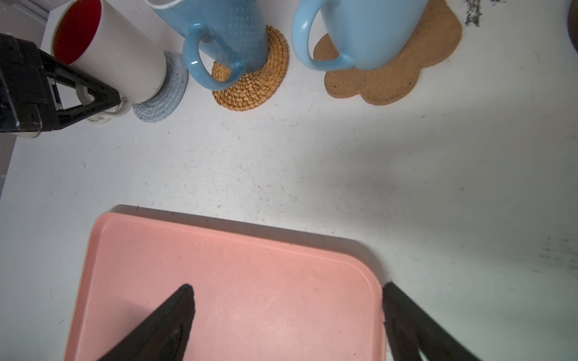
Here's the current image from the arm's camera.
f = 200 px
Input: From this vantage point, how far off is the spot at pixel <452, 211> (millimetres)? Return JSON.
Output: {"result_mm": 161}
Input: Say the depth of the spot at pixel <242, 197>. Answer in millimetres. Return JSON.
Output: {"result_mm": 228}
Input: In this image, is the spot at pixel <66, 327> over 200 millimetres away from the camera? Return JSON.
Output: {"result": true}
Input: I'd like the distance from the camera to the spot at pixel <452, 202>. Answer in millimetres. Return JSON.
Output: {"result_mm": 162}
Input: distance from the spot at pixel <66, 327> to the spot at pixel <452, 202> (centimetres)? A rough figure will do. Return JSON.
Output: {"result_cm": 51}
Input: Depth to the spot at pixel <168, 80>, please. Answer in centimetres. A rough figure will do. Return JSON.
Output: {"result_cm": 29}
